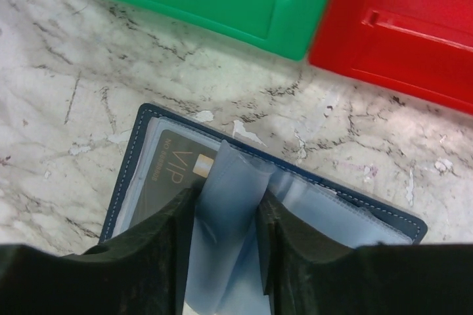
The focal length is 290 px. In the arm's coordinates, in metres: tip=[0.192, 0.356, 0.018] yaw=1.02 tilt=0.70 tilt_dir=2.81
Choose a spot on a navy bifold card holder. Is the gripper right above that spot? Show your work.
Navy bifold card holder: pixel (183, 155)
Going straight down, the gripper lands at: (225, 194)
Gap right in the picture ≈ -0.025 m
Gap up in the picture ≈ 0.019 m
Picture right, in the arm's axes = (cos(yaw), sin(yaw)) = (cos(1.02), sin(1.02)) = (0.523, 0.852)
Picture up, in the arm's axes = (-sin(yaw), cos(yaw)) = (-0.852, 0.523)
Move = gap right × picture right + gap up × picture up = -0.025 × (0.523, 0.852) + 0.019 × (-0.852, 0.523) = (-0.029, -0.011) m
Goal = tip + move = (0.192, 0.356) + (-0.029, -0.011) = (0.163, 0.345) m
Distance to move = √((-0.029)² + (-0.011)²) = 0.031 m
Lined up (within 0.02 m)? 0.031 ≥ 0.02, so no
